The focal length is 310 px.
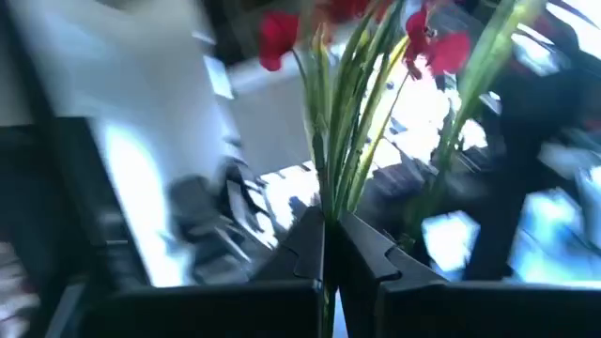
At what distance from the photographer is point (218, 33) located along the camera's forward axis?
303.7 centimetres

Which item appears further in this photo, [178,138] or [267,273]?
[178,138]

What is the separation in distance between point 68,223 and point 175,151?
10.270 feet

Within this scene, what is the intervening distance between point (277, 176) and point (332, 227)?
9.539 feet

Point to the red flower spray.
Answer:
(343, 141)

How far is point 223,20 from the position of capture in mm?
3018

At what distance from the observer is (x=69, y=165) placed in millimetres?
313

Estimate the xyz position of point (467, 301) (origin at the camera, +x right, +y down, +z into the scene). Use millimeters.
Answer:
(19, 16, 36)

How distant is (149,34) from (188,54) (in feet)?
1.543

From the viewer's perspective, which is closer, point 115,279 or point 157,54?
point 115,279

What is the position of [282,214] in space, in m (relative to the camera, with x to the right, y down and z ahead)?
(-0.241, 0.440, 2.992)

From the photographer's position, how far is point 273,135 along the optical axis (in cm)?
294.0

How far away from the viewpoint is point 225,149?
3046 mm

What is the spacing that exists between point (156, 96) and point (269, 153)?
54.35 inches

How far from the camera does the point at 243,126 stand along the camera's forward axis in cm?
301.8

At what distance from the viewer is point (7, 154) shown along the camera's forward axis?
1.862 m

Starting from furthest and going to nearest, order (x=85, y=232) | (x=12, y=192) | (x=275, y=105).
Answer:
(x=275, y=105) → (x=12, y=192) → (x=85, y=232)

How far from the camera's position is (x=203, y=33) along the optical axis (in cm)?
305.9
